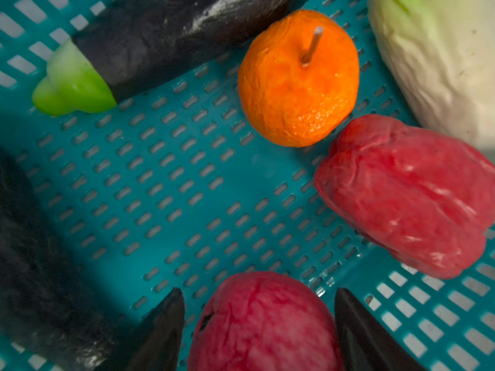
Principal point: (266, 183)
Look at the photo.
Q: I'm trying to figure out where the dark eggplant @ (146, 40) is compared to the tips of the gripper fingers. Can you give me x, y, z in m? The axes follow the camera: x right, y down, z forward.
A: (-0.052, -0.112, 0.001)
